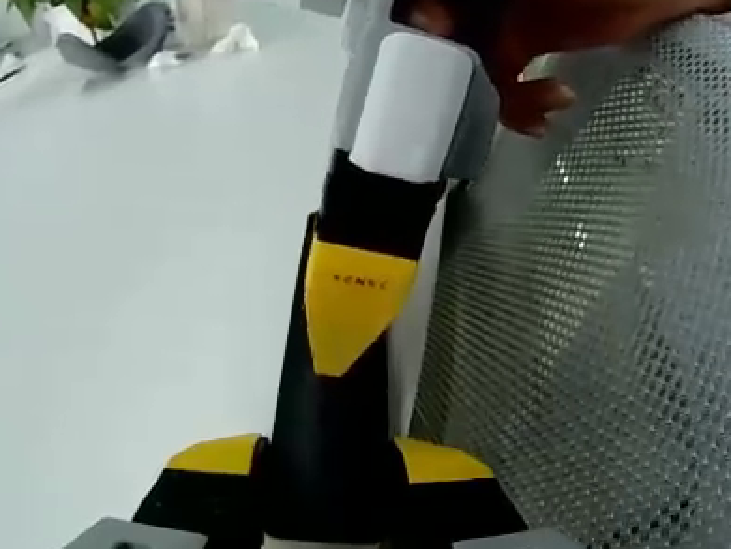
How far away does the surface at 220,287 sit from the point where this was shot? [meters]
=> 0.18
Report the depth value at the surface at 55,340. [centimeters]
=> 15
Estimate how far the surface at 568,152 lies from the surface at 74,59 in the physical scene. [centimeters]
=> 55
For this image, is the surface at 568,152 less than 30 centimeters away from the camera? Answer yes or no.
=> Yes
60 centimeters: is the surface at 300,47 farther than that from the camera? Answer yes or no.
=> No
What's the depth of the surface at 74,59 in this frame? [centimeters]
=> 35
